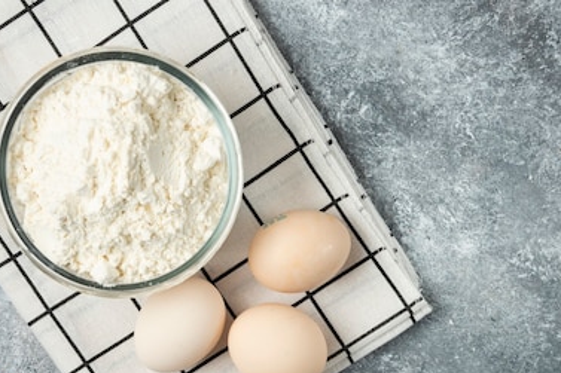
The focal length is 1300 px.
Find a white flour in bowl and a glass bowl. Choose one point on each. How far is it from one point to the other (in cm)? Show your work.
White flour in bowl: at (118, 171), depth ~ 64.0 cm
Glass bowl: at (168, 72), depth ~ 66.8 cm
Difference across the image ~ 5.9 cm
Depth difference = 66.8 - 64.0 = 2.8 cm
Total distance = sqrt(difference across the image**2 + depth difference**2) = sqrt(5.9**2 + 2.8**2) = 6.5 cm
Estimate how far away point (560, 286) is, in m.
0.745
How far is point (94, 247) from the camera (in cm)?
65.9
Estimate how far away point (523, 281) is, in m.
0.745
